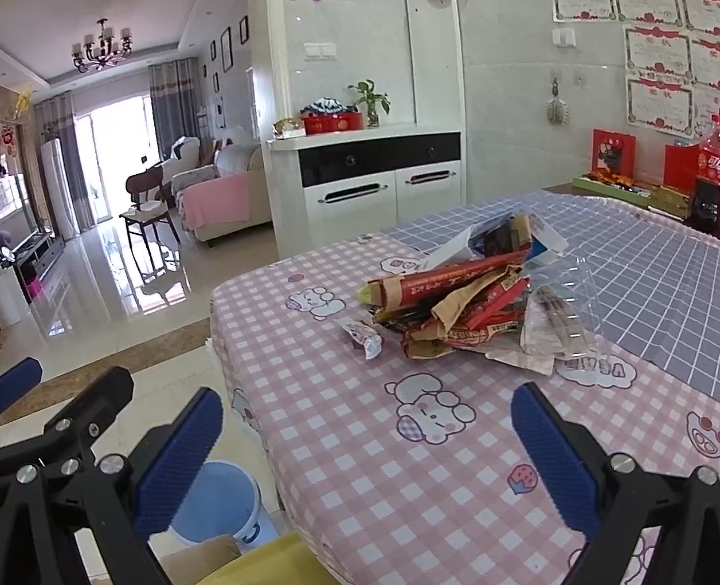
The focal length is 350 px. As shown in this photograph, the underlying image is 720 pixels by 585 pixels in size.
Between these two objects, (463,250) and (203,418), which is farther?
(463,250)

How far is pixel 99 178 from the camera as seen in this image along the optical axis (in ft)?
13.672

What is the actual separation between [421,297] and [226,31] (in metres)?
4.318

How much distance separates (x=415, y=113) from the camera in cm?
174.0

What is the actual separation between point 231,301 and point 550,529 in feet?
1.434

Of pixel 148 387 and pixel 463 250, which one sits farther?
pixel 148 387

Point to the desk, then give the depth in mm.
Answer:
(362, 421), 266 mm

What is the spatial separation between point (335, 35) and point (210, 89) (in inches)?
147.70

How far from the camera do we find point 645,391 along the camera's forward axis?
238 millimetres

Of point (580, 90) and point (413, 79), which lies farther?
point (413, 79)

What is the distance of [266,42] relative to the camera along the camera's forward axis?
1.227 meters

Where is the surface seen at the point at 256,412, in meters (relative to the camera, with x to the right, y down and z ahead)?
(-0.089, 0.104, 0.283)

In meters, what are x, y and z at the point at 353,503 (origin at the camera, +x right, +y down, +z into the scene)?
(-0.005, 0.138, 0.202)

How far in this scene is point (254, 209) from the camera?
9.306 ft

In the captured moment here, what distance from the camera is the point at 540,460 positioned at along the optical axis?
83 millimetres

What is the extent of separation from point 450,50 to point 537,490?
5.909ft

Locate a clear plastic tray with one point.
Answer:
(568, 307)

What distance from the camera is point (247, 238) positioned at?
9.473 ft

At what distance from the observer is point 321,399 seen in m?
0.291
